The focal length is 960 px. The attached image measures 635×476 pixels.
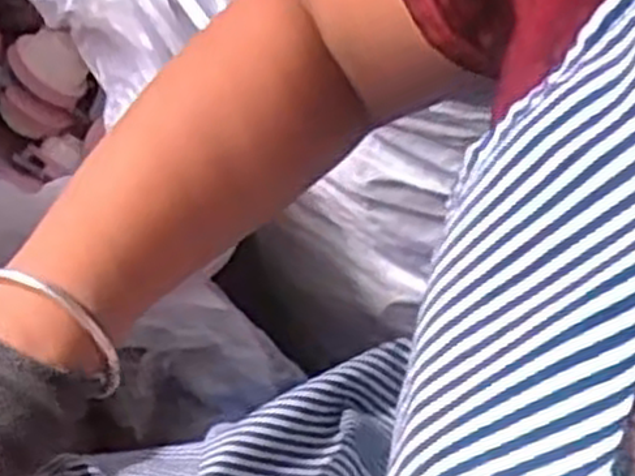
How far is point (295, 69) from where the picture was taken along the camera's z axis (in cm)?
39.3

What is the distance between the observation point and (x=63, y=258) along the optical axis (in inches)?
13.77

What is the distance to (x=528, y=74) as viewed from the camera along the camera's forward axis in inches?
11.71

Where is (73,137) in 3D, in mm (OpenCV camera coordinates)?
(-234, -98, 903)

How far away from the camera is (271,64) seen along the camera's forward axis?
38.8 centimetres

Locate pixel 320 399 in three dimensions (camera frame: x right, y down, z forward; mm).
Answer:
(-1, 84, 514)

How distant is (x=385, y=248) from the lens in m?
0.81

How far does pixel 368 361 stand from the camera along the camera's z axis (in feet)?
1.73

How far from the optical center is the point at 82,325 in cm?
35.0

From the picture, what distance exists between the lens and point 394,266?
829mm

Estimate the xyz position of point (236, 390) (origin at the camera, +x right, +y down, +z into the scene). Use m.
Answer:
(-0.068, 0.125, 0.795)

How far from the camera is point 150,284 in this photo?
37.5 cm
